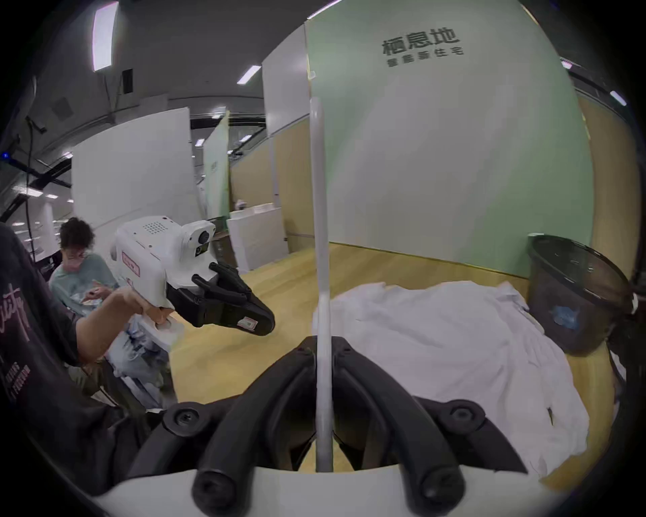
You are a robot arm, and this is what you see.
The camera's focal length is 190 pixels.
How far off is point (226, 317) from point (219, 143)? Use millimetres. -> 2440
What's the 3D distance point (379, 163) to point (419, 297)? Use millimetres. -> 502
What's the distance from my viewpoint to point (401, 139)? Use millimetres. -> 546
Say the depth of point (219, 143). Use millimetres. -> 1802
